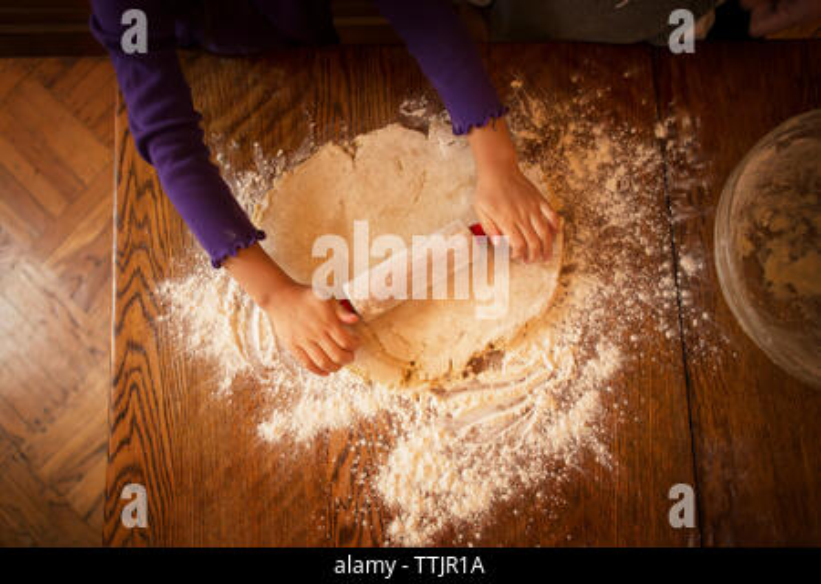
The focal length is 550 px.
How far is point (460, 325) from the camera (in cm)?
53.8
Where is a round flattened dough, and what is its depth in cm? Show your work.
Position in the image: (400, 208)
Endpoints: (320, 150), (484, 351)
Size in the image = √((484 - 320)² + (351 - 150)²) = 259 px
Physical size ≈ 26.0 cm
Depth = focal length · physical size / size in the image = 550 · 26.0 / 259 = 55.2 cm
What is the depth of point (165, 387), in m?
0.550
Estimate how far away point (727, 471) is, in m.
0.516
